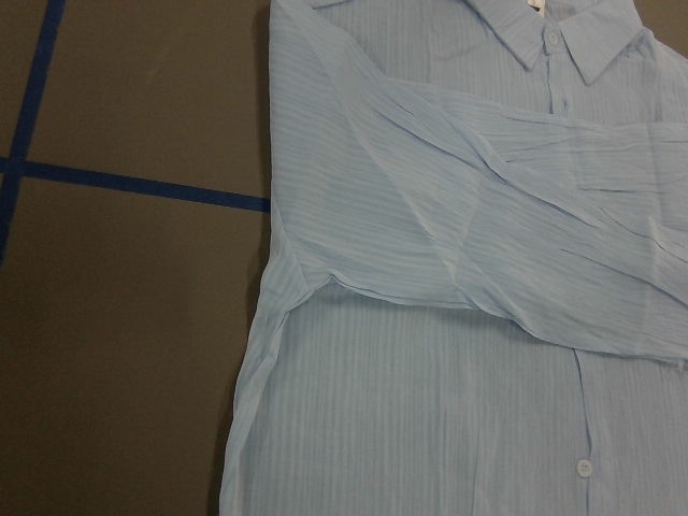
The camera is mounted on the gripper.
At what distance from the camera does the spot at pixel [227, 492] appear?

Around 284 millimeters.

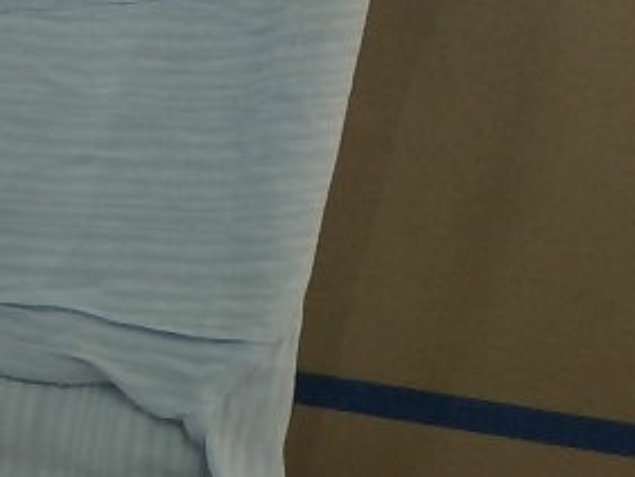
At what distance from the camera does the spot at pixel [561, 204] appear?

Around 317 millimeters.

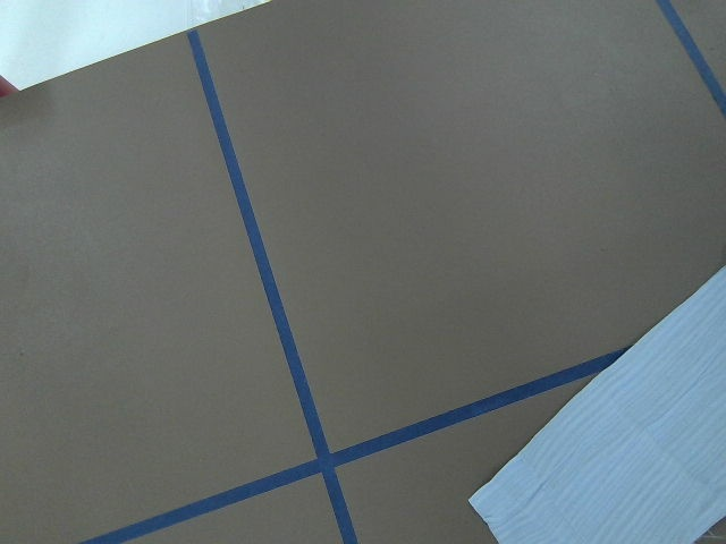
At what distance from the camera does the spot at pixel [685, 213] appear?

Around 413 millimeters.

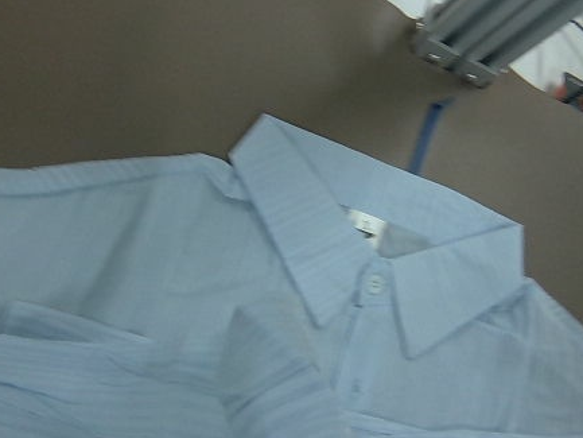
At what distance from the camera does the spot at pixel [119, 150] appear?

Around 370 millimeters.

